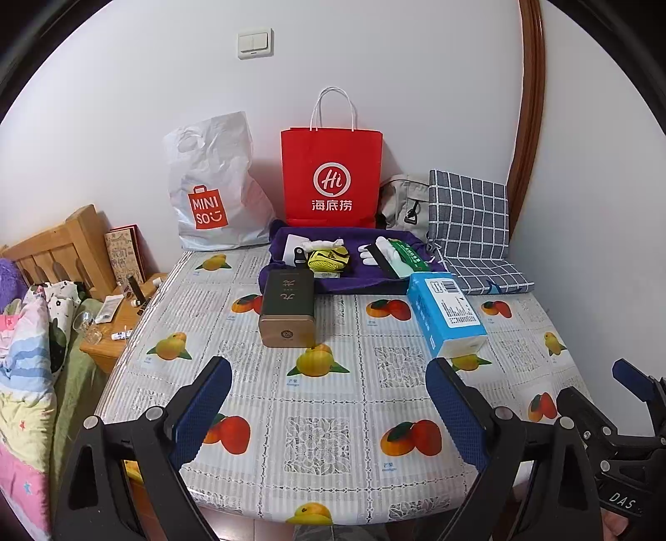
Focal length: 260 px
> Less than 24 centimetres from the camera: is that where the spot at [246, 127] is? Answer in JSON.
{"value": false}
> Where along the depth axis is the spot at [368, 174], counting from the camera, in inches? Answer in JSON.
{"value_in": 21.7}
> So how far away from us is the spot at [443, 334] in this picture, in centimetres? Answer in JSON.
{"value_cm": 34.3}
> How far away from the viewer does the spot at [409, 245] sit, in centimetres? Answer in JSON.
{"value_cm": 58.0}
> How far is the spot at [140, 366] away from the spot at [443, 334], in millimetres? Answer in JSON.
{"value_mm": 486}
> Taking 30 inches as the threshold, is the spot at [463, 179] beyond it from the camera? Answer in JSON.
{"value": false}
